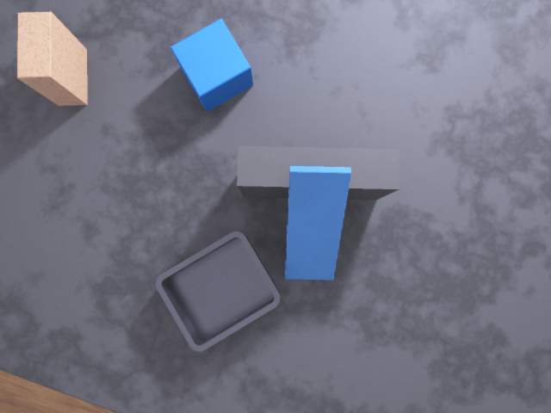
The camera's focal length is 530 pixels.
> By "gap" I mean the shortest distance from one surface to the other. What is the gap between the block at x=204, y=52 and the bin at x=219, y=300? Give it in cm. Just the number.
11.9
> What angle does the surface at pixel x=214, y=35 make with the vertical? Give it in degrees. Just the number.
90
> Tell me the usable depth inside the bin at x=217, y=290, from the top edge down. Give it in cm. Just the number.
3.0
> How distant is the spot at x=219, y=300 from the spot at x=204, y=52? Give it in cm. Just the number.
22.3
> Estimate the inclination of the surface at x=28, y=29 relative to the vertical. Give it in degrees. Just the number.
90
